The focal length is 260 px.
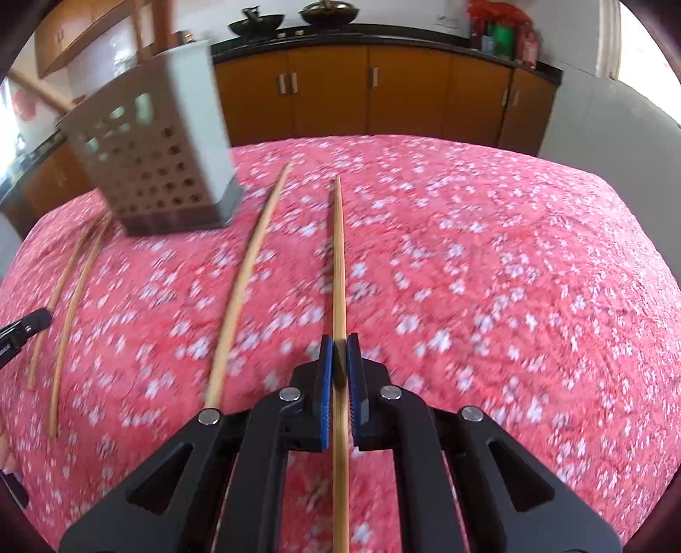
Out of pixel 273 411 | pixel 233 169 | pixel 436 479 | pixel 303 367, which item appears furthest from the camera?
pixel 233 169

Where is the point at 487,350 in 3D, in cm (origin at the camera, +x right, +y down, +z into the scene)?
(7.8, 3.9, 12.0)

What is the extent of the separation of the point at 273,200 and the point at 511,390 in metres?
0.207

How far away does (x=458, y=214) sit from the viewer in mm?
191

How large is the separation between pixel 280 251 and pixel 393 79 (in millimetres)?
1246

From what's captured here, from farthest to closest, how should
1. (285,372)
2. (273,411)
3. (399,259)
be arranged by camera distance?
1. (399,259)
2. (285,372)
3. (273,411)

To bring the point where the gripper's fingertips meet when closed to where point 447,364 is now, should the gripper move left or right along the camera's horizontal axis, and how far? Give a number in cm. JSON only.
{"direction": "right", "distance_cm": 5.2}

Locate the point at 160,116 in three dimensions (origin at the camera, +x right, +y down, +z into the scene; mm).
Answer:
(-108, -96, 108)

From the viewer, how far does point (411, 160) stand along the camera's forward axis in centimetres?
24.6

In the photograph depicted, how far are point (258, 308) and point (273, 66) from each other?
4.118ft

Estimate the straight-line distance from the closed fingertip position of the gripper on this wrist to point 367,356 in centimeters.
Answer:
1.4

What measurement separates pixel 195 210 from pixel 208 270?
0.176 ft

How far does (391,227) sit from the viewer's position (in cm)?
18.1

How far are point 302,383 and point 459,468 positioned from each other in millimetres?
58

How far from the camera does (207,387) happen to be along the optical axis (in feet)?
0.367

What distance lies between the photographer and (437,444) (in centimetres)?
5.3

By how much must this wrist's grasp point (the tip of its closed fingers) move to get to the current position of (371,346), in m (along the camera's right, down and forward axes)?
(0.015, -0.002, -0.002)

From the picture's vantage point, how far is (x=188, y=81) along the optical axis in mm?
103

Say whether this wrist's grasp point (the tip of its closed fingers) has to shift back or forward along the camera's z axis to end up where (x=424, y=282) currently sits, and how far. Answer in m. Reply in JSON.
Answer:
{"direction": "forward", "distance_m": 0.021}

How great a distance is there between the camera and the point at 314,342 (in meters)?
0.129

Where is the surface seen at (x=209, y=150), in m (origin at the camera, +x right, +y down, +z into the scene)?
(-0.089, -0.085, 0.148)

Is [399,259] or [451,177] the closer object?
[399,259]

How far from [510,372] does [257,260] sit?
16.5 centimetres

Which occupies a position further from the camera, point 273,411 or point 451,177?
point 451,177

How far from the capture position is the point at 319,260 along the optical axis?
0.534 feet

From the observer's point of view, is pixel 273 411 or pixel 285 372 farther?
pixel 285 372

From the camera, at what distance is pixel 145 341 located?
0.412 ft
